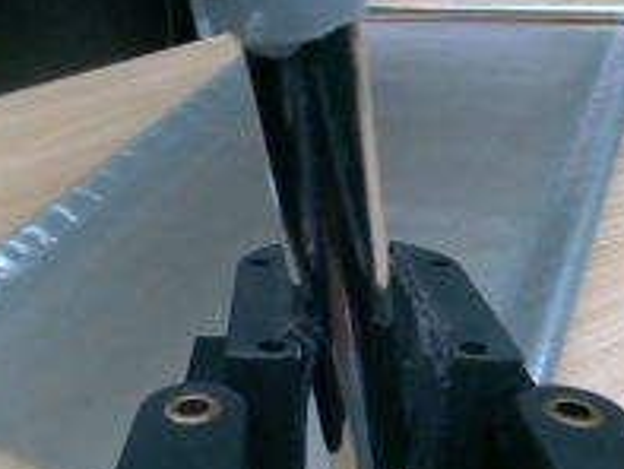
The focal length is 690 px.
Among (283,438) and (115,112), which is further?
(115,112)

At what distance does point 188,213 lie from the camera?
0.361 meters

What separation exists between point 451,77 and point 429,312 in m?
0.395

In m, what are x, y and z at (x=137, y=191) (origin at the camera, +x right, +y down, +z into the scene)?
(-0.099, -0.024, 0.386)

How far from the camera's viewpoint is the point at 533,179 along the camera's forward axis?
1.128ft

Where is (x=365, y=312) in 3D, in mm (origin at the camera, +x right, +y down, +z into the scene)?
(6, 9, 82)

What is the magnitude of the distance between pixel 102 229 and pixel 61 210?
0.037m

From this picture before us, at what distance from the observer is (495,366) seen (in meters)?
0.077

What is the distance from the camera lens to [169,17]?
1807 mm

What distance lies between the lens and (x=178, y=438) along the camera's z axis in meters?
0.066

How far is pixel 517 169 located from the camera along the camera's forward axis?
35.3 cm

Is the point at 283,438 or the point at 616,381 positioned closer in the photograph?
the point at 283,438

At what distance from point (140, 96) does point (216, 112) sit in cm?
8.4

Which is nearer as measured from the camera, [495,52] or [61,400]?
[61,400]

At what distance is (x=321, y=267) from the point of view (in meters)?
0.080

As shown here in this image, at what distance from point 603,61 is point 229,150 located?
24.1 centimetres

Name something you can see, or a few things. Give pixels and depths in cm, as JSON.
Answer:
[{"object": "corner post", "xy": [324, 122], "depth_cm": 7.3}]

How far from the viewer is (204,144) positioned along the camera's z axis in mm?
426
